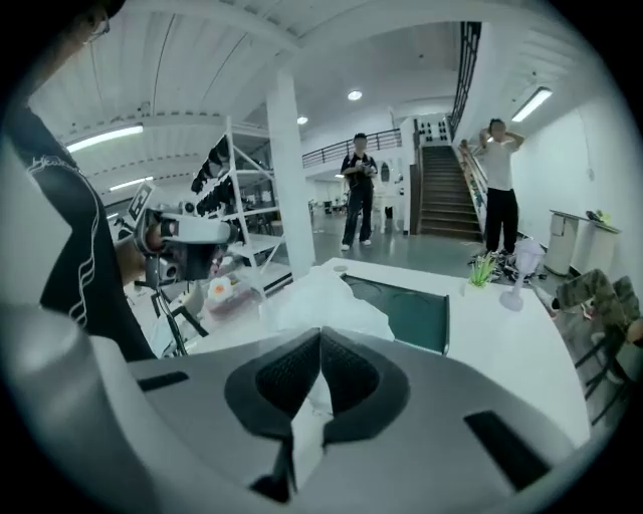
Which is the more faraway one, the surface at (205,139) or the box at (407,313)? Return JSON. -> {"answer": "surface at (205,139)"}
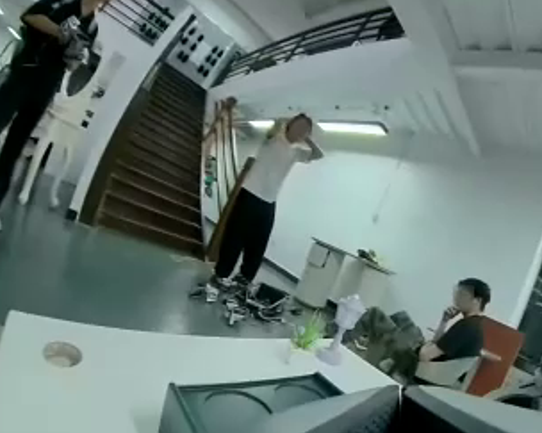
Which is the more faraway one, the box at (234,405) or the surface at (221,228)? Return JSON. -> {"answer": "surface at (221,228)"}
